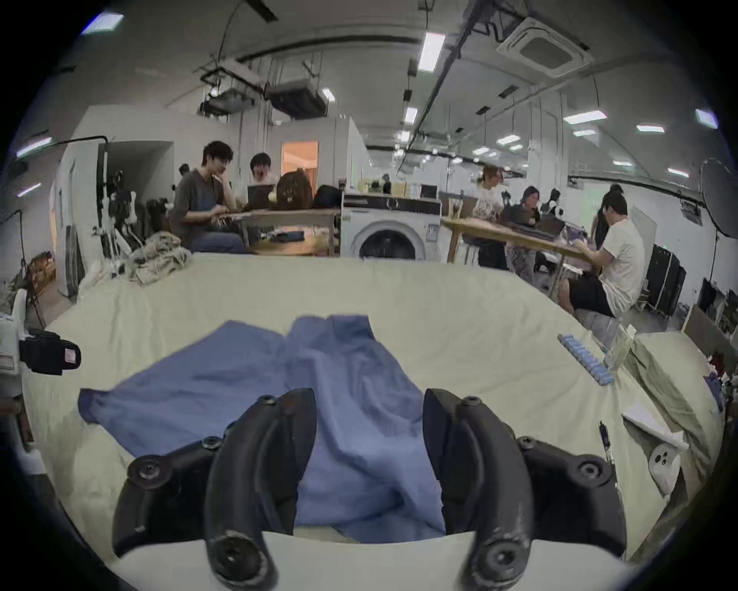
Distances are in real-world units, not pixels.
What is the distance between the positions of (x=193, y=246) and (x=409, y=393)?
5.533 feet

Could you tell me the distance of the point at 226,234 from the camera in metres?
1.306

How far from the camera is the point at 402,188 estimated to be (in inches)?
268.97

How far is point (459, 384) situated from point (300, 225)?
1.399 meters

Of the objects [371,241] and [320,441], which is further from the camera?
[371,241]

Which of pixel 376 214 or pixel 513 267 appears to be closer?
pixel 376 214

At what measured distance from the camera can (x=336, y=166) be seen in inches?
205.93

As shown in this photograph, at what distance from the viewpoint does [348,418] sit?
26.1 cm

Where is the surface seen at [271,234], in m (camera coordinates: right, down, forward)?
(-0.919, -0.583, 1.894)

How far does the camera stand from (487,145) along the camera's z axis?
582.3 cm

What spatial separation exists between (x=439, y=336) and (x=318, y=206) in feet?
4.033

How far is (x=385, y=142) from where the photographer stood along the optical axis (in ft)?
20.936

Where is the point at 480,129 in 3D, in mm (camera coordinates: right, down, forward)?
(3949, -5868, 5614)

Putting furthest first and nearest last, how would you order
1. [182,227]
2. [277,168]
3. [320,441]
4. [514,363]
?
[277,168]
[182,227]
[514,363]
[320,441]

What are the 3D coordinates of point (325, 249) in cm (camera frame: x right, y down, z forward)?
(-32.3, -34.6, 158.2)

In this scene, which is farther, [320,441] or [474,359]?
[474,359]

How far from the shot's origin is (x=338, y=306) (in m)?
0.527

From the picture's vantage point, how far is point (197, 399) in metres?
0.238

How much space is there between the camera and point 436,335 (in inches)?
17.29

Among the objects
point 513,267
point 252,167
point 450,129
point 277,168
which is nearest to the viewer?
point 252,167

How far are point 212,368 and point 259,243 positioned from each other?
5.664 ft

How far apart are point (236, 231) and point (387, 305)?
5.244ft

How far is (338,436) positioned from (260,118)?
6.827 metres
